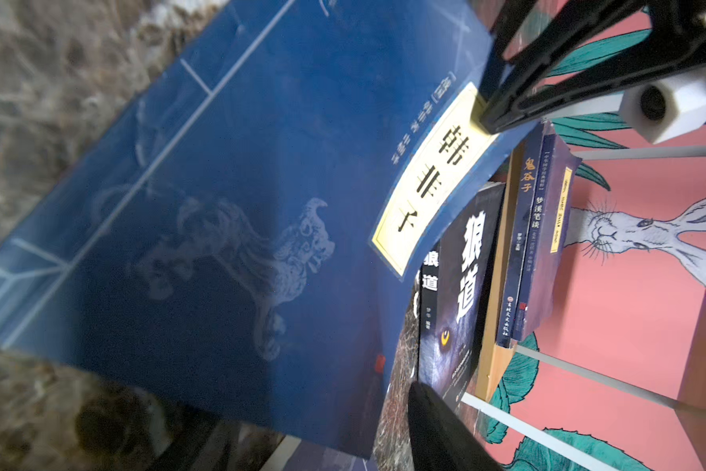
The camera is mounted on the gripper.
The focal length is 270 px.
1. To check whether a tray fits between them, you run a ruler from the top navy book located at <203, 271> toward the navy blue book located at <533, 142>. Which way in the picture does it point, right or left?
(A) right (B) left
(A) right
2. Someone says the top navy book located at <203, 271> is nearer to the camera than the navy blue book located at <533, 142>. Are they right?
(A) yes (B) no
(A) yes
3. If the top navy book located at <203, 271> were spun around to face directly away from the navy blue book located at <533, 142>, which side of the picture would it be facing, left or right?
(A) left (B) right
(A) left
